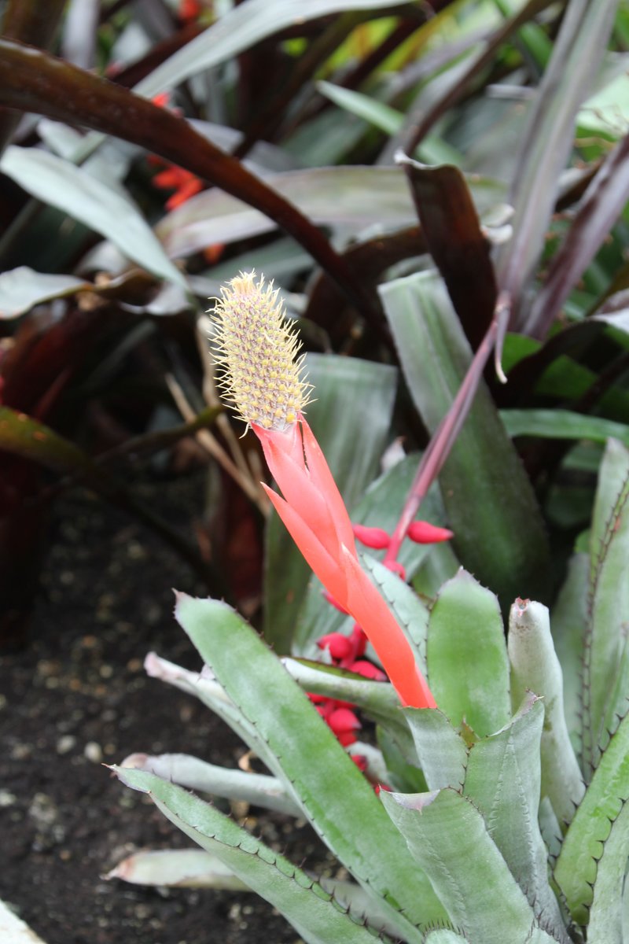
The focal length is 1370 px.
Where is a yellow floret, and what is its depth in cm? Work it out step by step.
Position in the image: (258, 355)
Endpoints: (237, 275), (278, 429)
Size in the image = √((278 − 237)² + (429 − 275)²) = 159 px
Real size ≈ 6.6 cm
Distance = focal length × real size / size in the image = 1370 × 6.6 / 159 = 56.9 cm
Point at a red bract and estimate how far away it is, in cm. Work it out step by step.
Position in the image: (336, 548)
Endpoints: (255, 424), (419, 707)
Size in the image = √((419 − 255)² + (707 − 424)²) = 327 px
Real size ≈ 13.8 cm
Distance = focal length × real size / size in the image = 1370 × 13.8 / 327 = 57.8 cm
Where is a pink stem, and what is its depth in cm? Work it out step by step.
Position in the image: (443, 439)
Endpoints: (387, 562), (500, 305)
Size in the image = √((500 − 387)² + (562 − 305)²) = 281 px
Real size ≈ 15.8 cm
Distance = focal length × real size / size in the image = 1370 × 15.8 / 281 = 77.0 cm
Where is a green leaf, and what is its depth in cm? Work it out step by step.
Position in the image: (311, 761)
Endpoints: (184, 595), (424, 920)
Size in the image = √((424 − 184)² + (920 − 595)²) = 404 px
Real size ≈ 20.1 cm
Distance = focal length × real size / size in the image = 1370 × 20.1 / 404 = 68.2 cm
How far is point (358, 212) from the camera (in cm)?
101.4
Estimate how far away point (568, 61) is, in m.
0.97
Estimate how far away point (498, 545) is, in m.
0.83
